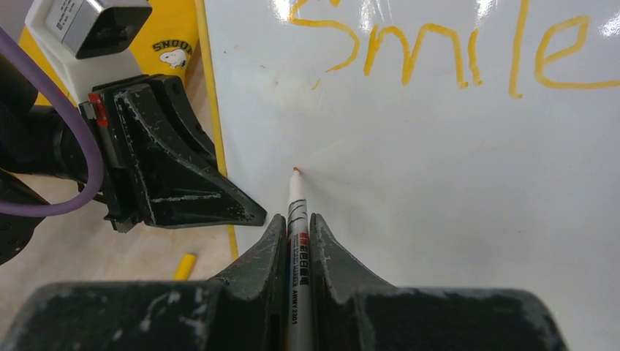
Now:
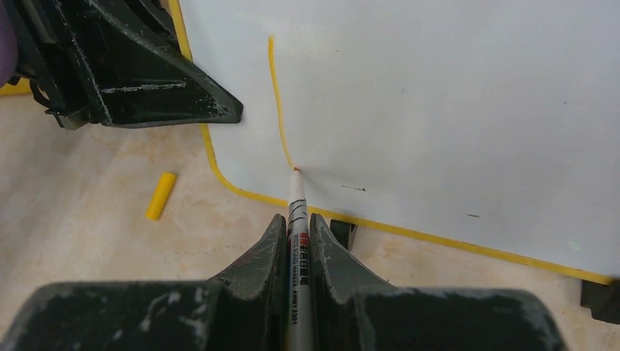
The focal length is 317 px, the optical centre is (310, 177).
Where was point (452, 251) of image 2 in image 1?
hidden
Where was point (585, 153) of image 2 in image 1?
[538, 268]
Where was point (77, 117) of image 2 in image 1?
[129, 222]
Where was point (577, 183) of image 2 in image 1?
[535, 288]
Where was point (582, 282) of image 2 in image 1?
out of view
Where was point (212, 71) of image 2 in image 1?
[243, 185]
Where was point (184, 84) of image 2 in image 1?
[219, 195]
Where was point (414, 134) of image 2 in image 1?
[407, 245]
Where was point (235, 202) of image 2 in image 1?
hidden
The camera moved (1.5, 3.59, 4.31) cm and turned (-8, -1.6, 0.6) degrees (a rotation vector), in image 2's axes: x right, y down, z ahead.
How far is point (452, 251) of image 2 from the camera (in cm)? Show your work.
Same point in image 1: hidden, so can't triangulate
Depth by eye ≈ 21.8 cm
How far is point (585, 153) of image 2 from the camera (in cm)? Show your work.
Same point in image 1: (538, 268)
Lens distortion: small
Corrected for the turn = (538, 268) rotated by (8, 1.6, -0.6) degrees = (545, 221)
Disparity in y = 221 − 153 = 68 px
Pixels from centre = 221 − 177 = 44 px
Depth = (focal length × move down − pixels from centre × move ahead) ÷ disparity = (317 × 3.59 − 44 × 4.31) ÷ 68 = (1138.03 − 189.64) ÷ 68 = 948.39 ÷ 68 = 13.9 cm
